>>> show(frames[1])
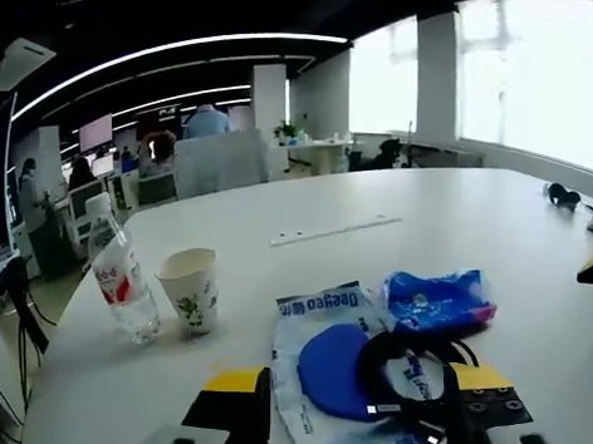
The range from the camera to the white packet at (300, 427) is 6.0 inches.
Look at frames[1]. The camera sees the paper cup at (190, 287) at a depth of 10.0 inches.
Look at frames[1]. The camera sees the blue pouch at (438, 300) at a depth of 10.3 inches.
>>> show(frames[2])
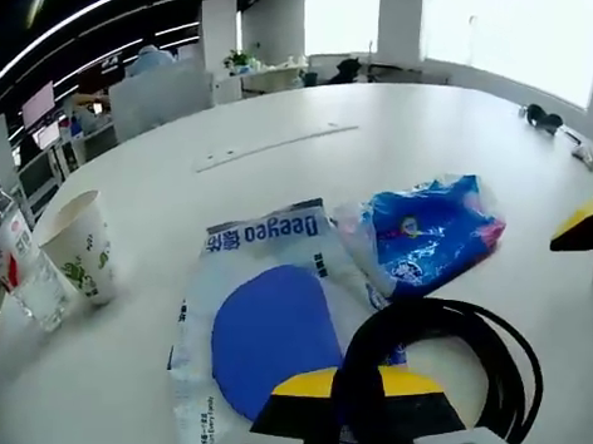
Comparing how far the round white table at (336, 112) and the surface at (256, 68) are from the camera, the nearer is the round white table at (336, 112).
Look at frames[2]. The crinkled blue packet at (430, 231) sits 7.5 inches from the camera.
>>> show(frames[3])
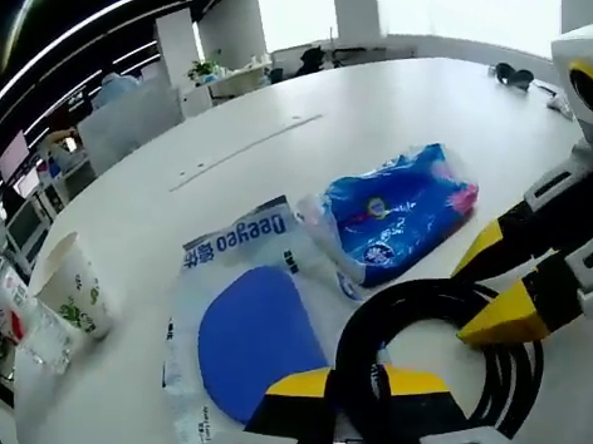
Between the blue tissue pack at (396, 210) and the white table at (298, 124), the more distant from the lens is the white table.
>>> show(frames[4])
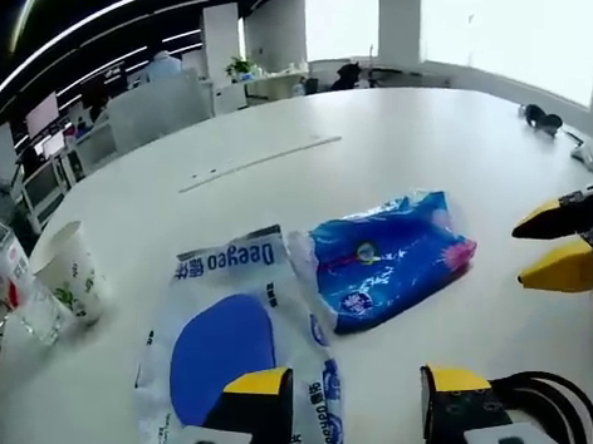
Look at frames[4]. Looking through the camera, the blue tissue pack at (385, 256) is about 7.5 inches away.
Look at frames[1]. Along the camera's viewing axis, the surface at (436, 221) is 21.3 inches out.
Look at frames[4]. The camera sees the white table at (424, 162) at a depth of 14.1 inches.
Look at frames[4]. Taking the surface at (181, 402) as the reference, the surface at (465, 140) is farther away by 12.5 inches.
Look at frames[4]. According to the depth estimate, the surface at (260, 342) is 6.0 inches from the camera.
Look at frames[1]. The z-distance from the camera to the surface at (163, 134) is 77.8 inches.
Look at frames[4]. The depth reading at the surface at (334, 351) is 5.9 inches.
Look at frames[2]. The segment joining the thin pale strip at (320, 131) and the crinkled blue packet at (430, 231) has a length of 12.7 inches.
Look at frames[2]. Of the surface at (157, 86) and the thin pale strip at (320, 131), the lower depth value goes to the thin pale strip at (320, 131).
